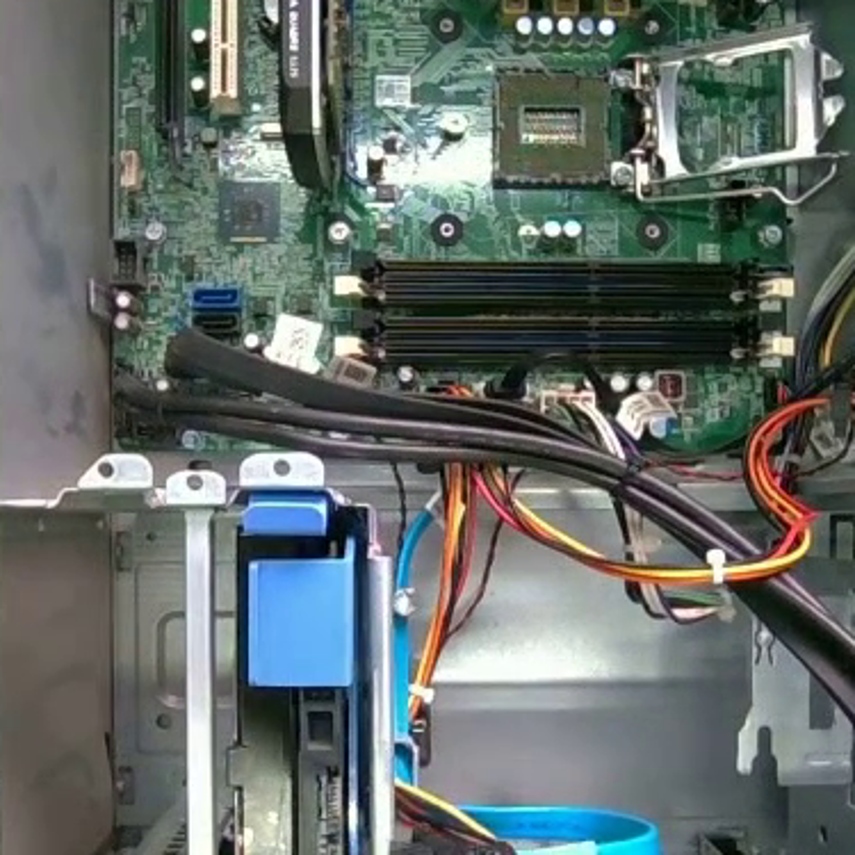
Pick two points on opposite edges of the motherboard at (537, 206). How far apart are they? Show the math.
Real span ≈ 24.3 cm
Edge pixels: (114, 200), (786, 210)
Span in the image = √((786 - 114)² + (210 - 200)²) = 672 px
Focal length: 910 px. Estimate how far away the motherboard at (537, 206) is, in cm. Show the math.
Depth = focal length × real span / span in the image = 910 × 24.3 / 672 = 32.9 cm
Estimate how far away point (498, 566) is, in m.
0.343
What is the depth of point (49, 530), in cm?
27.0
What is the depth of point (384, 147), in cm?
32.3
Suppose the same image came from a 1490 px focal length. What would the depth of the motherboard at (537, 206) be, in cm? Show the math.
Depth = focal length × real span / span in the image = 1490 × 24.3 / 672 = 53.9 cm
